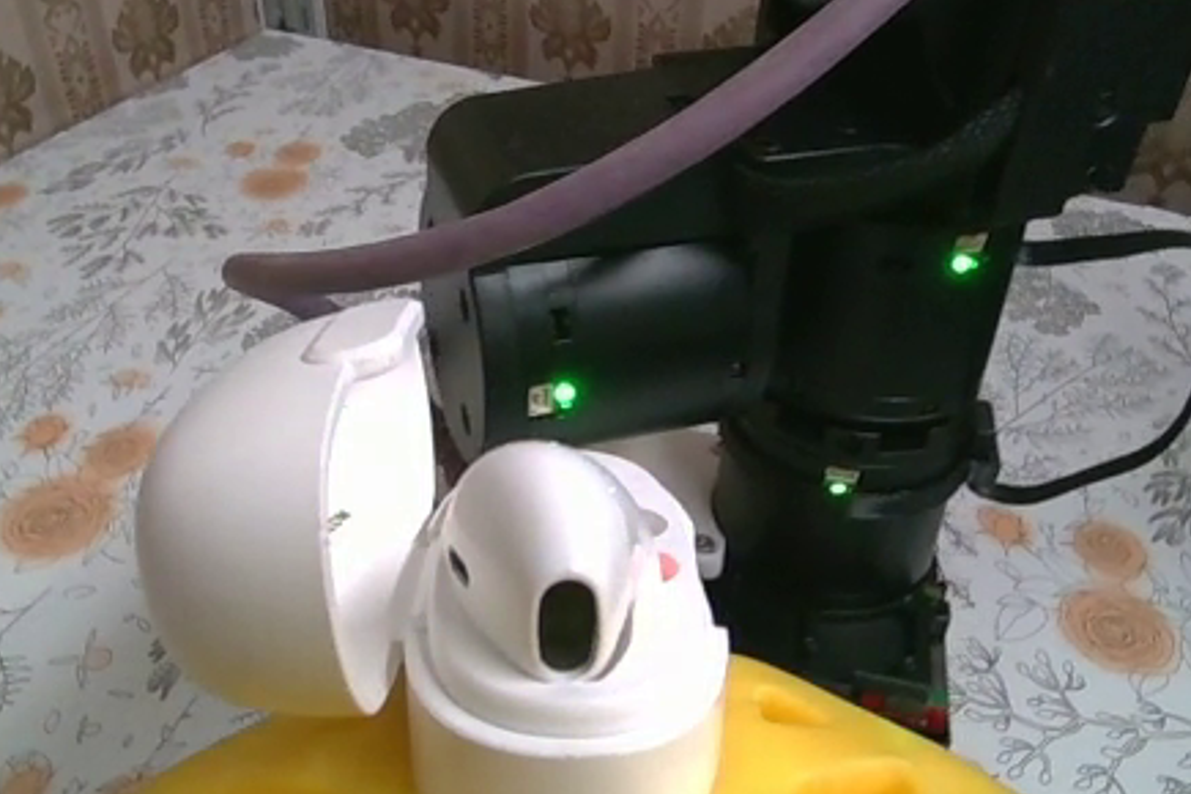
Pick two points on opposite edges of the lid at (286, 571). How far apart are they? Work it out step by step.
Actual span ≈ 2.4 cm
Endpoints: (286, 332), (286, 710)
Span in the image = 710 - 332 = 378 px
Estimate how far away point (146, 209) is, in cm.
62.2
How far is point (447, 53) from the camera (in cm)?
88.4
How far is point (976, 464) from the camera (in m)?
0.25
